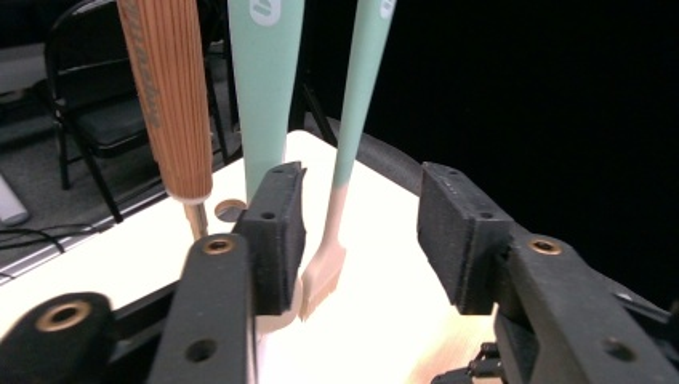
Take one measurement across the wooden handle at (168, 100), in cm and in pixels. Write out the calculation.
True size ≈ 1.9 cm
Endpoints: (141, 104), (205, 95)
Size in the image = √((205 − 141)² + (104 − 95)²) = 65 px
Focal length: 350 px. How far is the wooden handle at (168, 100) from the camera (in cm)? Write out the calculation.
Depth = focal length × true size / size in the image = 350 × 1.9 / 65 = 10.2 cm
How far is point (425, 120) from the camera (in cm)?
131.1
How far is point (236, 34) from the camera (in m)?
0.09
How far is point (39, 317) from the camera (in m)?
0.06
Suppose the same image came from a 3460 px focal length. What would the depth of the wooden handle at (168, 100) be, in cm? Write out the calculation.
Depth = focal length × true size / size in the image = 3460 × 1.9 / 65 = 101.1 cm
